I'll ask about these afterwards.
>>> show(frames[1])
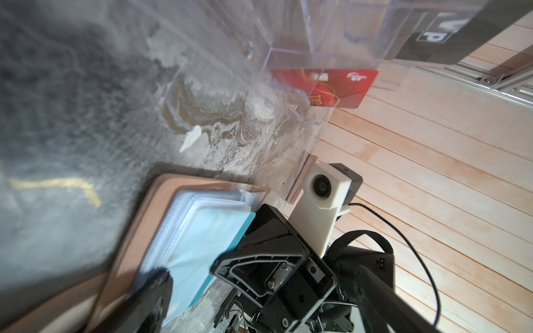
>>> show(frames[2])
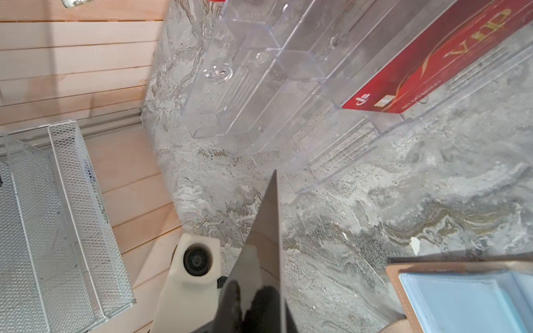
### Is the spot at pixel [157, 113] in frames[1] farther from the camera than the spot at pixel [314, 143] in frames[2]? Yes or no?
no

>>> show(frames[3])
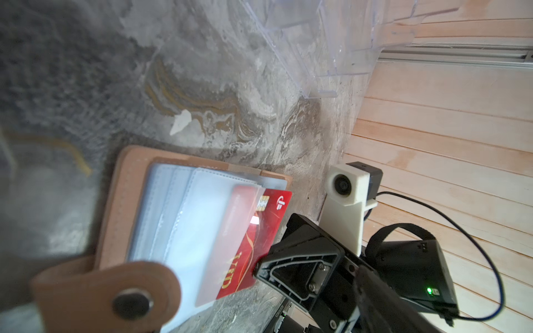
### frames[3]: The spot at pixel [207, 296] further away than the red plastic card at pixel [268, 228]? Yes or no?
no

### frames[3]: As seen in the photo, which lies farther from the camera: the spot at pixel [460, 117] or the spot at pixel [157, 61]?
the spot at pixel [460, 117]

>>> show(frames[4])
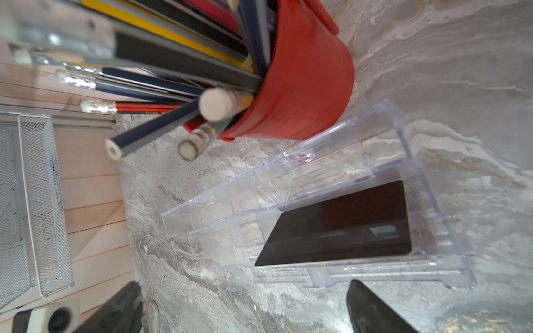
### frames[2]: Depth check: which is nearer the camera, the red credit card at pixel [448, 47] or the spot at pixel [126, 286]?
the red credit card at pixel [448, 47]

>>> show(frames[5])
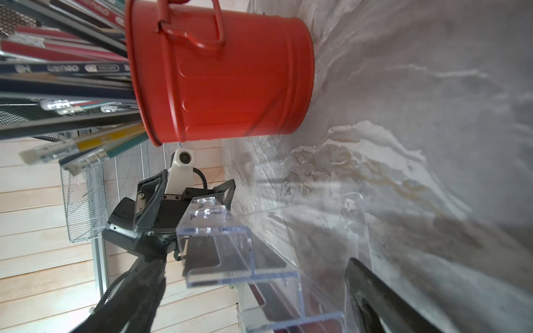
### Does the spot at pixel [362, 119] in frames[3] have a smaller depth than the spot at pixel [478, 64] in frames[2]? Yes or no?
no

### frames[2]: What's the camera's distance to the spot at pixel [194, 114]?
17.1 in

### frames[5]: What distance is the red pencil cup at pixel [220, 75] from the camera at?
4.5 in

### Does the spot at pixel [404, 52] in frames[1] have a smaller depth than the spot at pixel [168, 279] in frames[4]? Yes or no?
yes

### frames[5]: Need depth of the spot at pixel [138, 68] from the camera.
3.9 in

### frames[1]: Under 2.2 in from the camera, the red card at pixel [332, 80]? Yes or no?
no

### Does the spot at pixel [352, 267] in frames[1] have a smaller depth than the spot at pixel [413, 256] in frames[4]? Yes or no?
no

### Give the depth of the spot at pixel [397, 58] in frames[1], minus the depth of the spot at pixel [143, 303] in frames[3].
3.2 in

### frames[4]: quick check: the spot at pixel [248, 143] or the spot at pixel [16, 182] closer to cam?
the spot at pixel [248, 143]

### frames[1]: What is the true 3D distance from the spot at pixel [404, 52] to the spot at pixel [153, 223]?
7.5 in

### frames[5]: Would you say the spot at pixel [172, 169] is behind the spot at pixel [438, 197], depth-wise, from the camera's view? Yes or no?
yes

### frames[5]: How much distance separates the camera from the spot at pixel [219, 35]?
4.2 in

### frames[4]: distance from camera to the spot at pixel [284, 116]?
5.2 in

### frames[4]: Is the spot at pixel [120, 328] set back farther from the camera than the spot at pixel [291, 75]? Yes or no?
no

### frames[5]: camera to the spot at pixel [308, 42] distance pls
5.2 in

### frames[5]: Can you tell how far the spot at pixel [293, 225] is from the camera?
7.5 in

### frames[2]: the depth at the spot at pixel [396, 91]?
6.6 in

